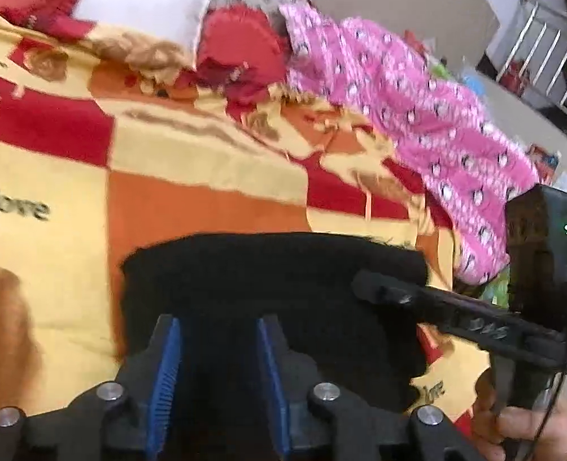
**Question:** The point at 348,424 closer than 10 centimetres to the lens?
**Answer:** yes

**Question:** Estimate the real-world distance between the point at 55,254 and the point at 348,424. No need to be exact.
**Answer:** Estimated: 22 centimetres.

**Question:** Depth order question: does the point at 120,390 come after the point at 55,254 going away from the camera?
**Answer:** no

